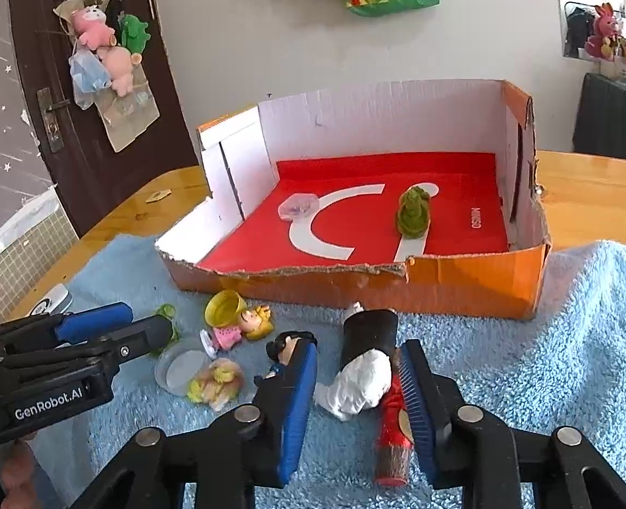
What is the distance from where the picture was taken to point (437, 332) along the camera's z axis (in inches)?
7.14

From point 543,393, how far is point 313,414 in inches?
4.63

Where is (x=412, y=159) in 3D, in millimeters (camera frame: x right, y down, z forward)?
(105, -104, 339)

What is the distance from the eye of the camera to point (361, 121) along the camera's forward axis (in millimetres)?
341

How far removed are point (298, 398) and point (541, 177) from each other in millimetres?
368

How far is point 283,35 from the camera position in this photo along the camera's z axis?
117.5 cm

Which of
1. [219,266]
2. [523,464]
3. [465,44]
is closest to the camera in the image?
[523,464]

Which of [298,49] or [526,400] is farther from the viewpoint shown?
[298,49]

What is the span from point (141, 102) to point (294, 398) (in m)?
1.626

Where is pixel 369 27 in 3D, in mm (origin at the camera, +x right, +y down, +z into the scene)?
(185, -865, 1050)

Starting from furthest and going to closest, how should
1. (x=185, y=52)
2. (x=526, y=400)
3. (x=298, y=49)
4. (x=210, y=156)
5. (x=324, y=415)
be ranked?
1. (x=185, y=52)
2. (x=298, y=49)
3. (x=210, y=156)
4. (x=324, y=415)
5. (x=526, y=400)

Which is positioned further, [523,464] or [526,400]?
[526,400]

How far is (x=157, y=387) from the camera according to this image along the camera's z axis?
19.7 centimetres

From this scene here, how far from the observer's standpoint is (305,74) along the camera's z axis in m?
1.262

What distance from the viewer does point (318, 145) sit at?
14.72 inches

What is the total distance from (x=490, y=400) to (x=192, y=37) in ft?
5.724

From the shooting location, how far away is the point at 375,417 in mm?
148

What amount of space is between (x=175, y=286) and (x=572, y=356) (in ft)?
1.007

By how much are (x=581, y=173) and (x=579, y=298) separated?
258mm

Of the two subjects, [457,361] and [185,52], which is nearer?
[457,361]

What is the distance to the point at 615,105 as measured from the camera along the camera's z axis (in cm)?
62.5

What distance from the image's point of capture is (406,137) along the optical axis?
1.085 ft

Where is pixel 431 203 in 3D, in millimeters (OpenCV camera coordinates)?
(110, -49, 298)
